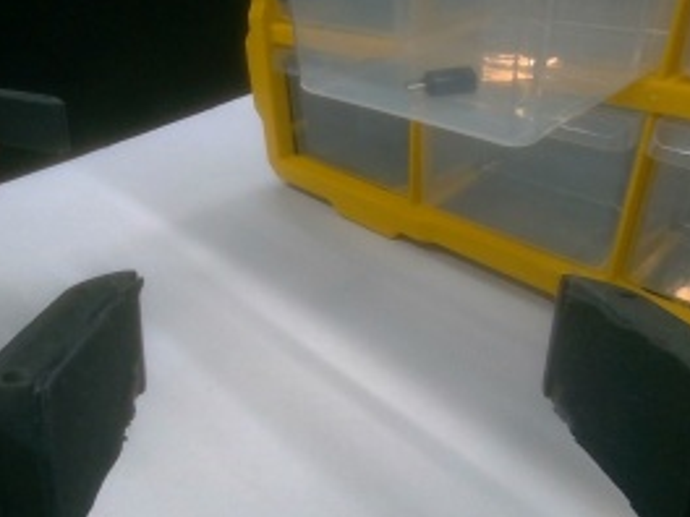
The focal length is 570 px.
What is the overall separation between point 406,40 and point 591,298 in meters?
0.148

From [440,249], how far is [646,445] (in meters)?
0.280

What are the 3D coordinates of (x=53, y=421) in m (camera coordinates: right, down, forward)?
(-0.034, 0.019, 0.062)

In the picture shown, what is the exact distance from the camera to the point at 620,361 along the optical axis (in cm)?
8.4

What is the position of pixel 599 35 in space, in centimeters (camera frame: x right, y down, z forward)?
(8.2, -7.3, 19.4)

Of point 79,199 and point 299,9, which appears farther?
point 79,199

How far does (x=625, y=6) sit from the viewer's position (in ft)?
0.646

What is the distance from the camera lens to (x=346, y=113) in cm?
38.1

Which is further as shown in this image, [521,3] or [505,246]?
[505,246]

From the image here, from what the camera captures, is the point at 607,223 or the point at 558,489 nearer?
the point at 558,489

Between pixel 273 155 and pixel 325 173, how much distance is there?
5.1 centimetres

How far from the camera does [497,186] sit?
12.38 inches

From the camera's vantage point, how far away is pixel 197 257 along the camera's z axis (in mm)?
366

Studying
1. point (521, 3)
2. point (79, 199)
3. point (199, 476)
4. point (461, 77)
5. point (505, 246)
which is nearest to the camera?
point (521, 3)

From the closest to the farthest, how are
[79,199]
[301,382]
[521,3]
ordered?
[521,3]
[301,382]
[79,199]

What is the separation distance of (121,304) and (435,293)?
0.827 ft

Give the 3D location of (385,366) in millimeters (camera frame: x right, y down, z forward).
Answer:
(19, 52, 276)

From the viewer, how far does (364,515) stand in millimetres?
210

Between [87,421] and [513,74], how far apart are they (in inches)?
6.45

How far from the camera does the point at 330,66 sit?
0.782 feet

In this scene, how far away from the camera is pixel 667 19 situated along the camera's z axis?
0.215 m

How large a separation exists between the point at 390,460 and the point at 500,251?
136 millimetres

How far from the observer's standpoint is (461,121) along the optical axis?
200 millimetres
